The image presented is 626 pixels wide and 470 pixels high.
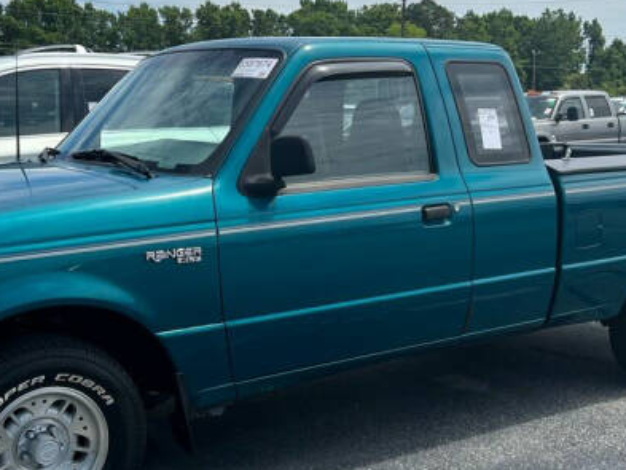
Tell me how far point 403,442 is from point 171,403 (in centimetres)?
122

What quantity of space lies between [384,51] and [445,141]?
51cm

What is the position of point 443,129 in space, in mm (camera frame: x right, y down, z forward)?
(623, -502, 4833)

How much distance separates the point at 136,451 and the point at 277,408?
64.3 inches

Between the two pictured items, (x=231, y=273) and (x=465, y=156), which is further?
(x=465, y=156)

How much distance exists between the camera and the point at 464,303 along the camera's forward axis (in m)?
4.80

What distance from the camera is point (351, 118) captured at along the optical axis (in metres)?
4.58

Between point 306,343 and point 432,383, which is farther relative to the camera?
point 432,383

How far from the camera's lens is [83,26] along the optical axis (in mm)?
64340

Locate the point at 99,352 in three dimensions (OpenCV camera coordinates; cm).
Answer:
(-81, 45, 383)

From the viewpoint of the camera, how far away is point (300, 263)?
13.9ft

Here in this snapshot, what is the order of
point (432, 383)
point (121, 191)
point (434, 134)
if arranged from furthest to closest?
point (432, 383), point (434, 134), point (121, 191)

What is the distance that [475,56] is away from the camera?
510 cm

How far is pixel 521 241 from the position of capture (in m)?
4.99

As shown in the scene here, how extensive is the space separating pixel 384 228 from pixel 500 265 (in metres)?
0.75

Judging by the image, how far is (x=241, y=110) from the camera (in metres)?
4.29

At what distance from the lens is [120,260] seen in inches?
150

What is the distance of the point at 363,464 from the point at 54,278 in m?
1.77

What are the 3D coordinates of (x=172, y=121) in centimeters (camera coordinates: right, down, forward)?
(-63, -51, 455)

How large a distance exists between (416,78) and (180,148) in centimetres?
121

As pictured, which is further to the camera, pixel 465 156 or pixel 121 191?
pixel 465 156

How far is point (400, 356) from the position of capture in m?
4.69

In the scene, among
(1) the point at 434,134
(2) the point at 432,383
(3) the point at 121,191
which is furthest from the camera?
(2) the point at 432,383
